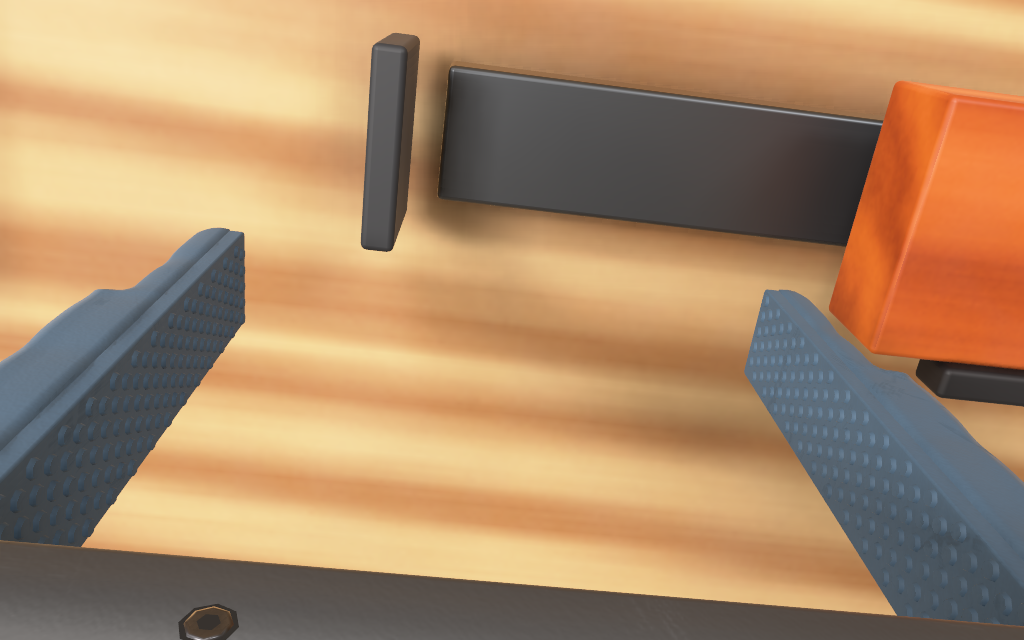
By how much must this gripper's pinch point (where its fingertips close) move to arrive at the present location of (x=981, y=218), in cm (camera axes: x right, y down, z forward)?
(13.1, -2.4, 1.8)

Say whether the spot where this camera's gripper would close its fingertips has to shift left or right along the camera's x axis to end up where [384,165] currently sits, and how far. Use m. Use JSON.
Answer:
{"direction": "left", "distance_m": 0.035}

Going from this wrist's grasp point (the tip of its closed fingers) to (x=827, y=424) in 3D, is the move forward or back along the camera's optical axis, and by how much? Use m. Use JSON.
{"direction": "back", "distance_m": 0.043}

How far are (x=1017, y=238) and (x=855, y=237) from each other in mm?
44

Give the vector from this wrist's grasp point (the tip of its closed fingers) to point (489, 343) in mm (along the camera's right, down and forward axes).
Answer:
(-7, 13, 126)

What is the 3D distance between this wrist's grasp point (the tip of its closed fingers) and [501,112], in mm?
91

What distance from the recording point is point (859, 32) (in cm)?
29.0

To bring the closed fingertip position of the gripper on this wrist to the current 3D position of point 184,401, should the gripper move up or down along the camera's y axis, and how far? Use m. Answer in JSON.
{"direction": "down", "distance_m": 0.020}

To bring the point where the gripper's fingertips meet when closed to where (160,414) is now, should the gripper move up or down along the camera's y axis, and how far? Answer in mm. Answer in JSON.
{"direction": "down", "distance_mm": 21}

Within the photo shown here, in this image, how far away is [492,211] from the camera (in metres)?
0.312

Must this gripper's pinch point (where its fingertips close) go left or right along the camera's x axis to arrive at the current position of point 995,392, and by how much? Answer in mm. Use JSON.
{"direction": "right", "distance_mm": 145}

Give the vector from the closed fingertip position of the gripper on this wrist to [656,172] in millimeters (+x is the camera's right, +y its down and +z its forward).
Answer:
(51, -46, 72)

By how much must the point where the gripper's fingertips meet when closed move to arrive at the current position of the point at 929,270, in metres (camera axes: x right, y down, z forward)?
(0.119, -0.010, 0.023)

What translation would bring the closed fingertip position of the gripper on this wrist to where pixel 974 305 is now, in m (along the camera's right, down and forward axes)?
(0.134, 0.000, 0.028)

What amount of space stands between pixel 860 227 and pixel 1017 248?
0.140 feet

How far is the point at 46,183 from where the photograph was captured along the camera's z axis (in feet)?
0.999

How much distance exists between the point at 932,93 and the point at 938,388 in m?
0.085

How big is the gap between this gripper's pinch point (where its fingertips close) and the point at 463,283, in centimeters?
11.7

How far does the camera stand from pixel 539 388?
342mm

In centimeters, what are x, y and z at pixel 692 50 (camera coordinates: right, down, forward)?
(6.4, -9.5, 29.1)
